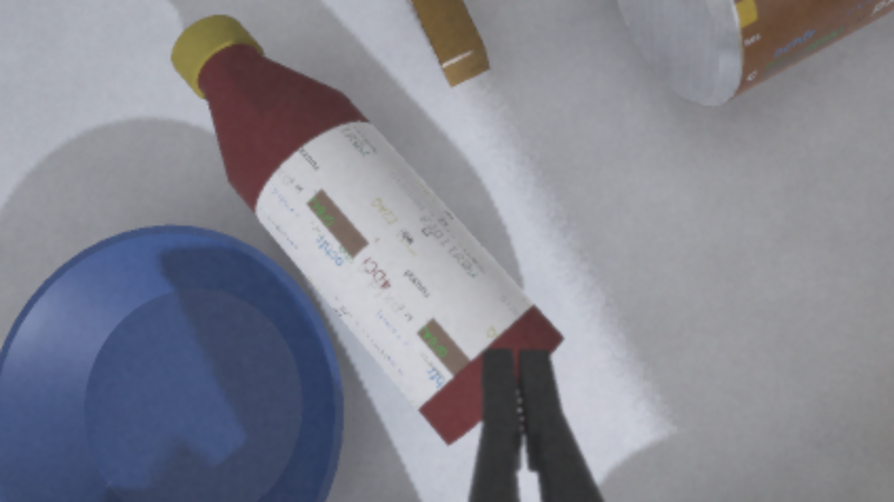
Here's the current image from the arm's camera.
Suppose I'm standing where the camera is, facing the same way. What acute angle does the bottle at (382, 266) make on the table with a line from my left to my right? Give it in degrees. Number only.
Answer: 48
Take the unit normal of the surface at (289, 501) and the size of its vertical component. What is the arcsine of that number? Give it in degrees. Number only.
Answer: 47
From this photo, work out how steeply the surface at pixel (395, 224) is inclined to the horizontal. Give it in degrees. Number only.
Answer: 25
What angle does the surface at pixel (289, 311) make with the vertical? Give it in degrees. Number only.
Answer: 46
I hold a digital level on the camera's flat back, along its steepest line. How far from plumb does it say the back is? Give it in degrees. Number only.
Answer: 80
